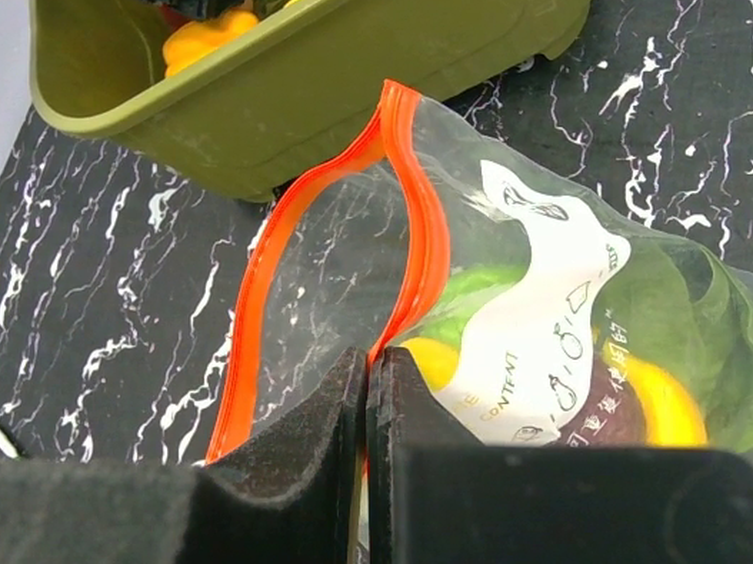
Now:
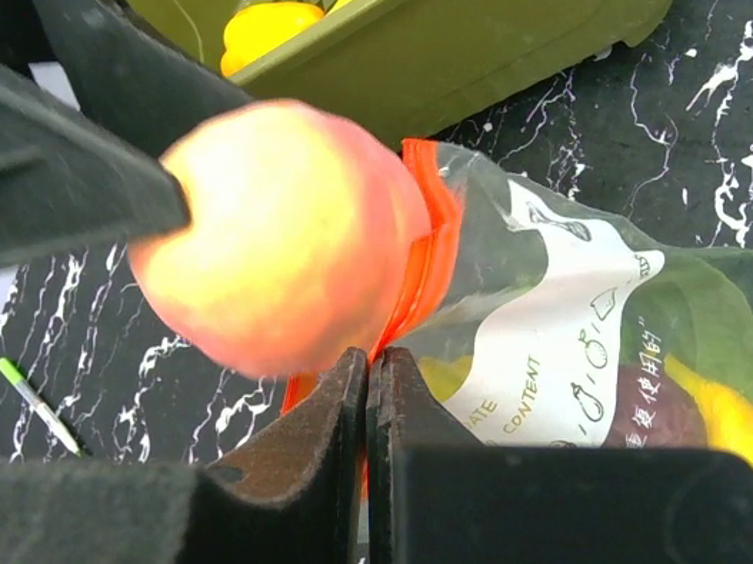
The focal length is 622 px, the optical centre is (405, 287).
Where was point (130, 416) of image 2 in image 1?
[73, 418]
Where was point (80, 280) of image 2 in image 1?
[22, 287]
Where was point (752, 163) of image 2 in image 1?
[656, 160]
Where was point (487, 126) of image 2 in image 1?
hidden
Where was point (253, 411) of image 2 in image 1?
[198, 406]
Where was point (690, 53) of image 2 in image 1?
[602, 65]
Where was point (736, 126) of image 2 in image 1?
[642, 128]
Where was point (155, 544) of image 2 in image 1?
on the gripper
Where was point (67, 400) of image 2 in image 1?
[6, 407]
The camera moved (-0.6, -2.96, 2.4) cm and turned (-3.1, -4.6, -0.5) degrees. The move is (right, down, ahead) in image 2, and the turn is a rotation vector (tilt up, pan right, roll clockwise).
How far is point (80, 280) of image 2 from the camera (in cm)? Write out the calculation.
In image 1: (22, 287)
Lens distortion: small
Corrected for the turn = (22, 287) rotated by (3.1, 4.6, 0.5) degrees = (87, 251)
Parallax in y = 251 − 280 = -29 px
Pixels from centre = 251 − 287 = -36 px
Depth = (focal length × move down − pixels from centre × move ahead) ÷ parallax = (622 × (-2.96) − (-36) × 2.4) ÷ (-29) = (-1841.12 − (-86.4)) ÷ (-29) = -1754.72 ÷ (-29) = 60.5 cm
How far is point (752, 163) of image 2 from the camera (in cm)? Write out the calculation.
In image 1: (656, 160)
Lens distortion: small
Corrected for the turn = (656, 160) rotated by (3.1, 4.6, 0.5) degrees = (721, 122)
Parallax in y = 122 − 163 = -41 px
Pixels from centre = 122 − 287 = -165 px
Depth = (focal length × move down − pixels from centre × move ahead) ÷ parallax = (622 × (-2.96) − (-165) × 2.4) ÷ (-41) = (-1841.12 − (-396)) ÷ (-41) = -1445.12 ÷ (-41) = 35.2 cm
